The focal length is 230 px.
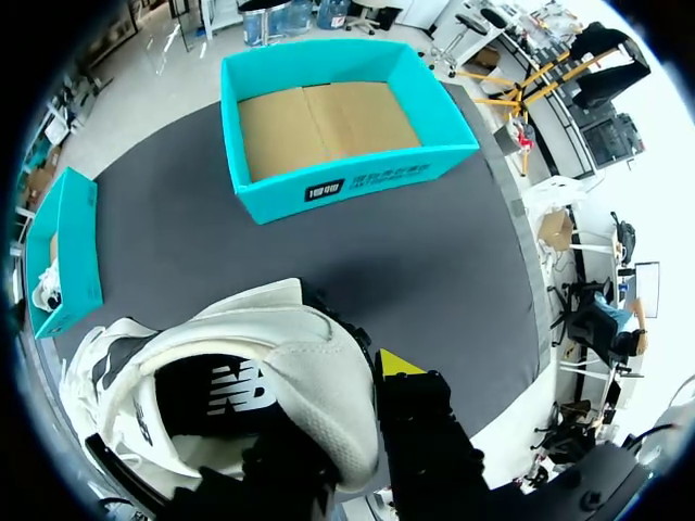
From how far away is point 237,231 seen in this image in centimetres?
33.3

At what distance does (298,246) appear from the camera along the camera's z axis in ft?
1.181

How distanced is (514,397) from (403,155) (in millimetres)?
696

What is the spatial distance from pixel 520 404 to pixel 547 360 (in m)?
1.523

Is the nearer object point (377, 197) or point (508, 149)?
point (377, 197)

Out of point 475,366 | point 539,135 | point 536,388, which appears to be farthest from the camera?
point 539,135

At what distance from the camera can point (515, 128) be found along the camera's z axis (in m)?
1.213

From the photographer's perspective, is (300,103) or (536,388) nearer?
(300,103)

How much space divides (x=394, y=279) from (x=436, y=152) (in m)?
0.224

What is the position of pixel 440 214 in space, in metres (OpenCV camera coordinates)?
(0.154, -0.108, 0.437)

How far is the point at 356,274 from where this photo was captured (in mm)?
384

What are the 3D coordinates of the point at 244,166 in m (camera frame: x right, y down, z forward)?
(-0.179, -0.151, 0.285)

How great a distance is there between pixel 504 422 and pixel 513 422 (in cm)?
17.6

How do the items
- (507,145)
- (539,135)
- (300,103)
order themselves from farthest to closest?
1. (539,135)
2. (507,145)
3. (300,103)

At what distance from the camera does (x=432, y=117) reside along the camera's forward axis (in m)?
0.367

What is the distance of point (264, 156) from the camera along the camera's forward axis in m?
0.345

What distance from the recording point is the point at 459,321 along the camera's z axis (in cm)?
43.6

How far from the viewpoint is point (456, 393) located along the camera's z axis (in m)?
0.428

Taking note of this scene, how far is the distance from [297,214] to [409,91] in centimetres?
36.1

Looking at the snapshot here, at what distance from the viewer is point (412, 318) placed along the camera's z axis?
0.407 m

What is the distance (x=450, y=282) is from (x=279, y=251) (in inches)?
12.77

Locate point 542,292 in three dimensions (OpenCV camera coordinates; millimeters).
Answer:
(538, 76, 534)

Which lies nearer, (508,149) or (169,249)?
(169,249)
